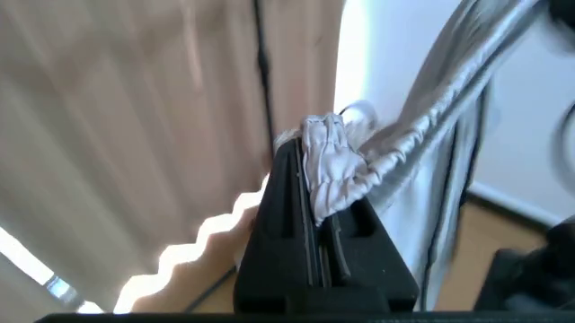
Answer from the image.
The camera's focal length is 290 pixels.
[request] From this vantage point, how far off is point 20,93? Report lengths in centimetres. Say it as you would aloud.
[reply] Sixty-two centimetres.
[request] From this vantage point, how far off is point 54,37? Report lengths in centimetres. Say it as you would aloud.
[reply] Sixty-three centimetres.
[request] From this vantage point, how far off is point 420,44? Report lengths in centimetres. Say it as you would aloud.
[reply] One hundred nineteen centimetres.
[request] From this vantage point, how far off is point 103,128? Report lengths in centimetres. Say it as you would aloud.
[reply] Seventy-seven centimetres.
